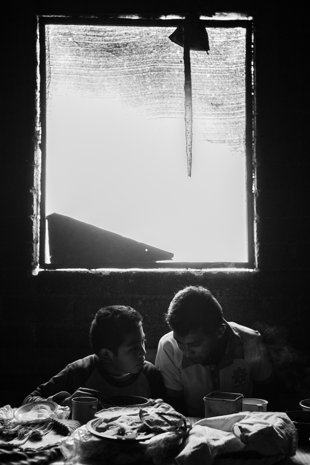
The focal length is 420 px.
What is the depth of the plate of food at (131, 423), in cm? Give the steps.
Endpoints: (86, 428), (185, 418)
Real size: about 32.5 cm
Apparent size = sqrt((185 - 86)^2 + (428 - 418)^2) = 100 px
Depth = focal length * real size / apparent size = 420 * 32.5 / 100 = 136.5 cm
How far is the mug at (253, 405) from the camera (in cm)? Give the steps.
Endpoints: (242, 404), (267, 405)
Real size: about 9.3 cm
Apparent size = sqrt((267 - 242)^2 + (405 - 404)^2) = 25 px
Depth = focal length * real size / apparent size = 420 * 9.3 / 25 = 156.2 cm
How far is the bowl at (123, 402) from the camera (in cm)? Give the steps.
Endpoints: (99, 402), (148, 400)
Real size: about 19.3 cm
Apparent size = sqrt((148 - 99)^2 + (402 - 400)^2) = 49 px
Depth = focal length * real size / apparent size = 420 * 19.3 / 49 = 165.4 cm
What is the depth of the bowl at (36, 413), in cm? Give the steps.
Endpoints: (13, 415), (57, 410)
Real size: about 16.8 cm
Apparent size = sqrt((57 - 13)^2 + (415 - 410)^2) = 44 px
Depth = focal length * real size / apparent size = 420 * 16.8 / 44 = 160.4 cm
